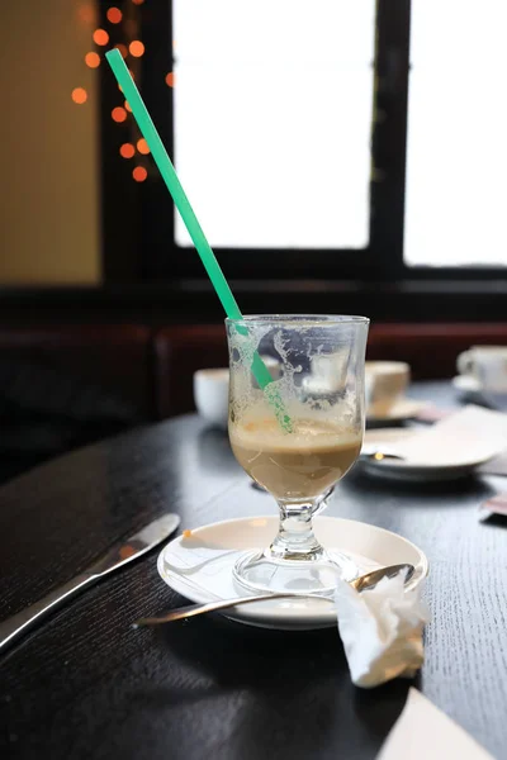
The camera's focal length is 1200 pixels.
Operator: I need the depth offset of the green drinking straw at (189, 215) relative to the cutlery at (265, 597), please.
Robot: Measured from the camera, the green drinking straw at (189, 215) sits behind the cutlery at (265, 597) by 12.4 cm.
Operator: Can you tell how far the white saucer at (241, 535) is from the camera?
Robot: Relative to the camera, the white saucer at (241, 535) sits at a depth of 69.8 cm.
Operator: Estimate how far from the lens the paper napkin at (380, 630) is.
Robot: The estimated depth of the paper napkin at (380, 630) from the camera is 53.7 cm.
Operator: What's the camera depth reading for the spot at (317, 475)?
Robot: The z-distance from the camera to the spot at (317, 475) is 65.6 cm.
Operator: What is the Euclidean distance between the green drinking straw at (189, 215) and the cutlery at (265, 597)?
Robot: The distance from the green drinking straw at (189, 215) to the cutlery at (265, 597) is 24.0 cm.
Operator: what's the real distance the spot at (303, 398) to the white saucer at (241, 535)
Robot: The spot at (303, 398) and the white saucer at (241, 535) are 9.8 cm apart.
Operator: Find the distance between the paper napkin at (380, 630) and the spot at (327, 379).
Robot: The estimated distance from the spot at (327, 379) to the paper napkin at (380, 630) is 16.6 cm.
